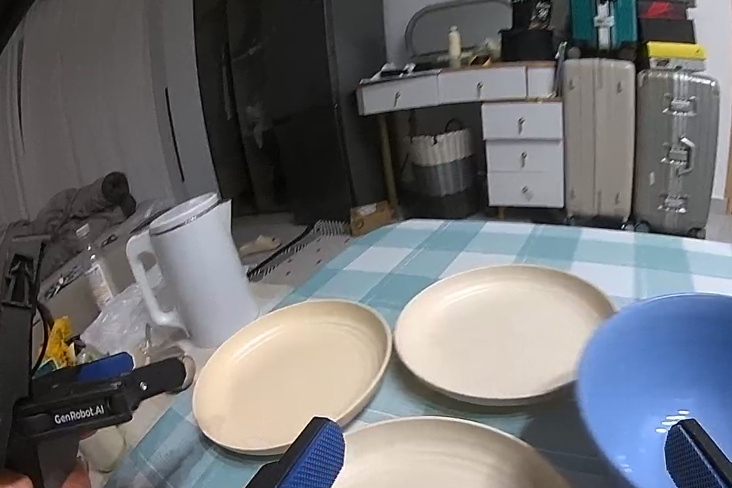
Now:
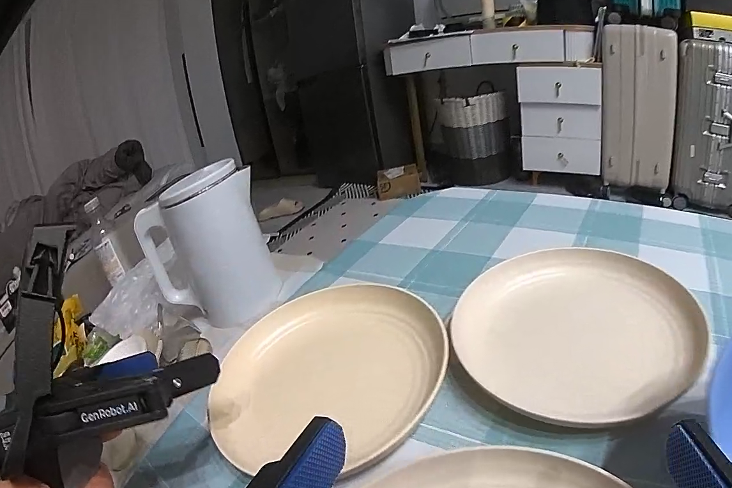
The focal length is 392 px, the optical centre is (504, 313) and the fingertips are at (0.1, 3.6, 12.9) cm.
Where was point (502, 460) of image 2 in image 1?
[424, 429]
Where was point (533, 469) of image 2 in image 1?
[451, 436]
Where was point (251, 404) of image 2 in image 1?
[230, 401]
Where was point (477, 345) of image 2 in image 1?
[418, 347]
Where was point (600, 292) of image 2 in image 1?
[529, 301]
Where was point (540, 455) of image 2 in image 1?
[456, 423]
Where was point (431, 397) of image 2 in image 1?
[374, 384]
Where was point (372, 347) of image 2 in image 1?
[331, 352]
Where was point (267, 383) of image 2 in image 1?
[243, 388]
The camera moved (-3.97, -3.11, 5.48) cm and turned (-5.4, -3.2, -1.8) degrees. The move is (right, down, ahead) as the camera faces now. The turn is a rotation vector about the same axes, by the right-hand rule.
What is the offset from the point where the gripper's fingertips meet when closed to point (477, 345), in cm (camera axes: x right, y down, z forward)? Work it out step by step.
Same point in image 1: (418, 347)
Lens distortion: small
Without the rotation = (418, 347) rotated by (5.4, 3.2, 1.8) degrees = (441, 307)
Parallax in y = 307 - 345 = -38 px
Pixels from centre = 307 - 313 = -6 px
Depth = (focal length * move down - pixels from centre * move ahead) / parallax = (392 * (-3.11) - (-6) * 5.48) / (-38) = (-1219.12 - (-32.88)) / (-38) = -1186.24 / (-38) = 31.2 cm
Right of the camera = (x - centre x) * depth / focal length = (477 - 504) * 31.2 / 392 = -2.1 cm
Down from the camera = (y - centre y) * depth / focal length = (345 - 313) * 31.2 / 392 = 2.5 cm
From the fingertips = (right, down, depth) - fingertips = (-2.1, 2.5, 31.2) - (0.1, 3.6, 12.9) = (-2.2, -1.1, 18.3) cm
Between the fingers? no
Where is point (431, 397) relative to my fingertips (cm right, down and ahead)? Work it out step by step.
Same point in image 1: (374, 384)
Lens distortion: small
Without the rotation = (374, 384) rotated by (5.4, 3.2, 1.8) degrees = (398, 342)
Parallax in y = 342 - 397 = -55 px
Pixels from centre = 342 - 313 = 29 px
Depth = (focal length * move down - pixels from centre * move ahead) / parallax = (392 * (-3.11) - 29 * 5.48) / (-55) = (-1219.12 - 158.92) / (-55) = -1378.04 / (-55) = 25.1 cm
Right of the camera: about -4.8 cm
Down from the camera: about 5.6 cm
From the fingertips = (right, down, depth) - fingertips = (-4.8, 5.6, 25.1) - (0.1, 3.6, 12.9) = (-4.9, 2.0, 12.2) cm
Between the fingers? no
